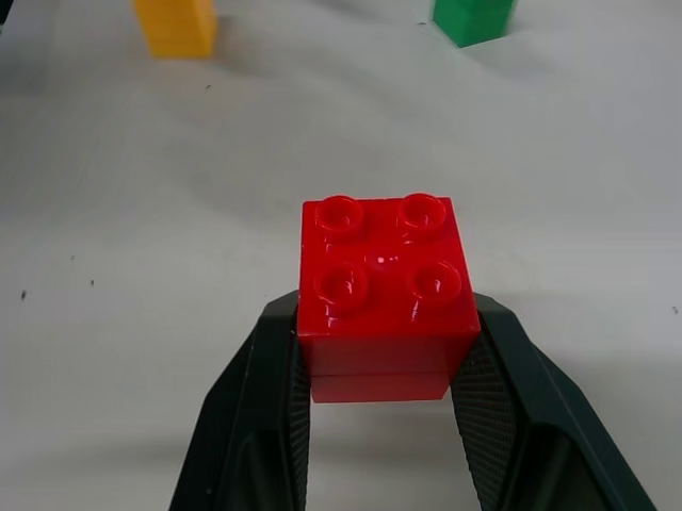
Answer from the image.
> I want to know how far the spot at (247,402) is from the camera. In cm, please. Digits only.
6.1
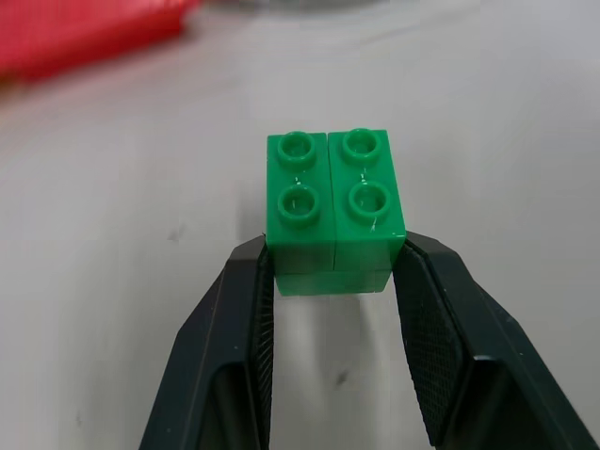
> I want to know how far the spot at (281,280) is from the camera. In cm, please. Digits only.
10.4
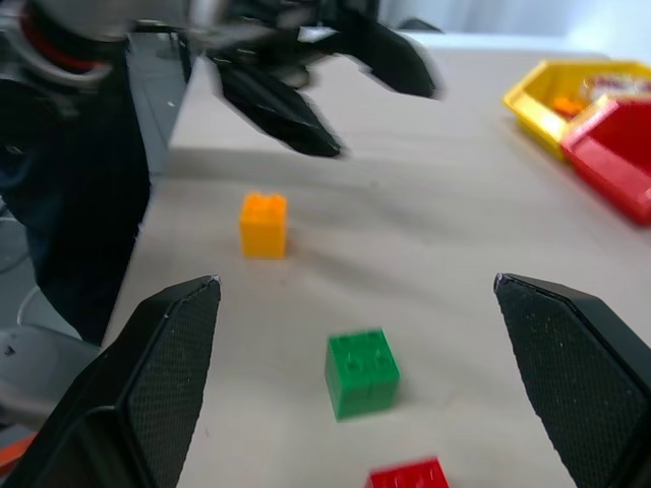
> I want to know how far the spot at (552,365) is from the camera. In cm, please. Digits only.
7.8
